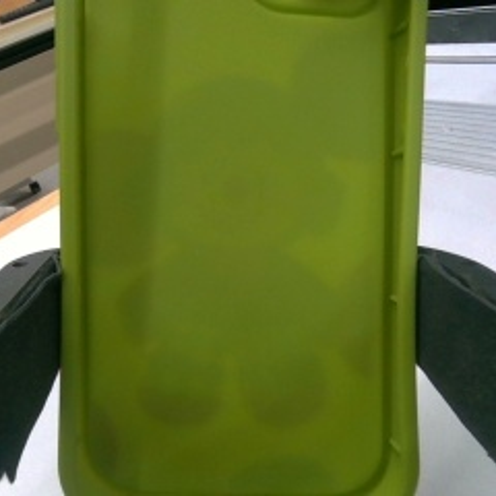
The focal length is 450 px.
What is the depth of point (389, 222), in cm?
9.8
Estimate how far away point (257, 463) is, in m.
0.10
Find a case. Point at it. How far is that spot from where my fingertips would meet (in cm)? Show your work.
Where the fingertips would meet: at (228, 277), depth ≈ 11.4 cm
Case: at (238, 257), depth ≈ 9.9 cm
Forward = object depth - fingertip depth = 9.9 - 11.4 = -1.5 cm
Right of the fingertips ≈ 0.1 cm
Down from the fingertips ≈ -0.5 cm
Straight-line distance = √(forward² + right² + down²) = √((-1.5)² + 0.1² + (-0.5)²) = 1.6 cm
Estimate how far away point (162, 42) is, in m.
0.10
